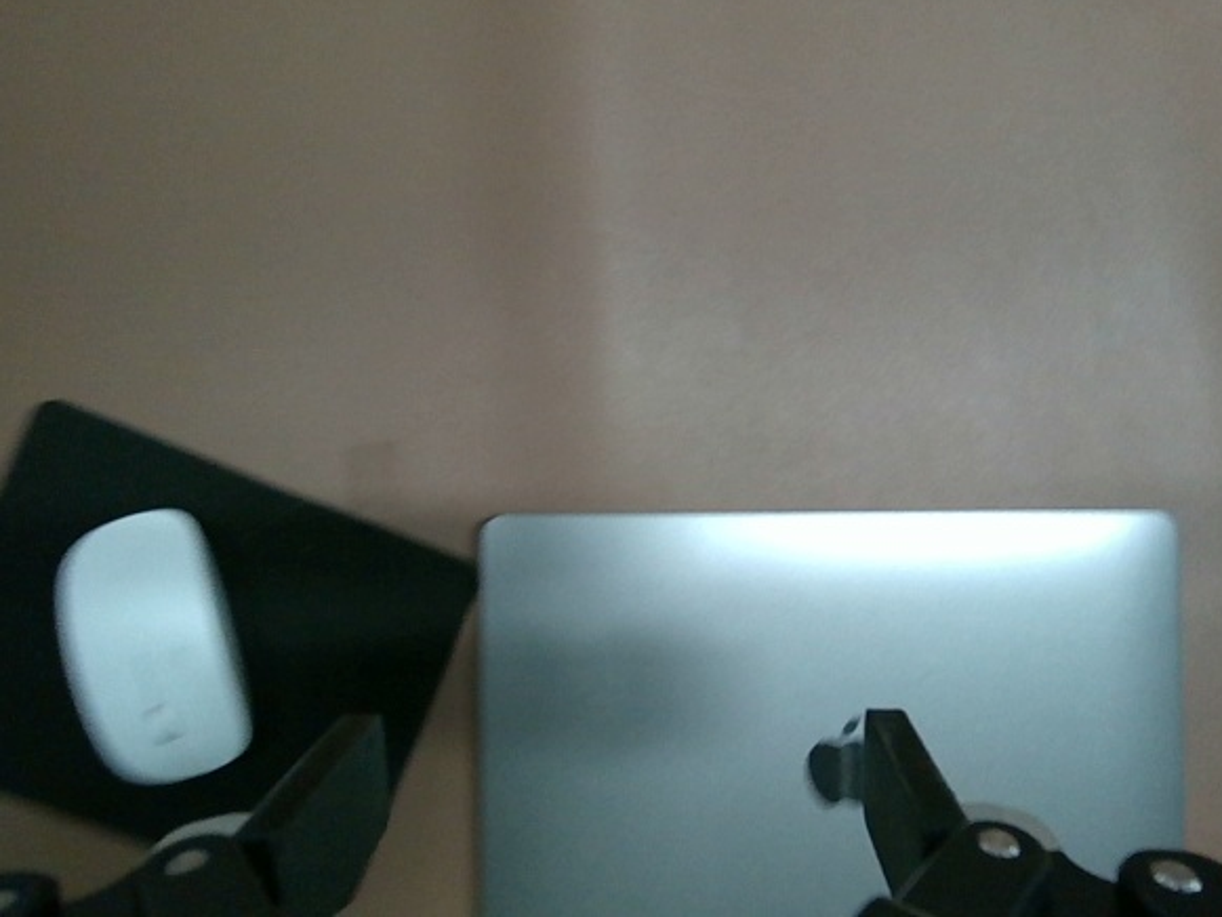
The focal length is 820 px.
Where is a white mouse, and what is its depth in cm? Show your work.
Location: (150, 640)
Endpoints: (112, 522), (185, 779)
Size in pixels = √((185 − 112)² + (779 − 522)²) = 267 px
Actual size ≈ 11.0 cm
Distance = focal length × actual size ÷ size in pixels = 820 × 11.0 ÷ 267 = 33.8 cm
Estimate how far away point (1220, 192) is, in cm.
37.2
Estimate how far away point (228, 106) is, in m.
0.358
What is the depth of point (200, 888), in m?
0.098
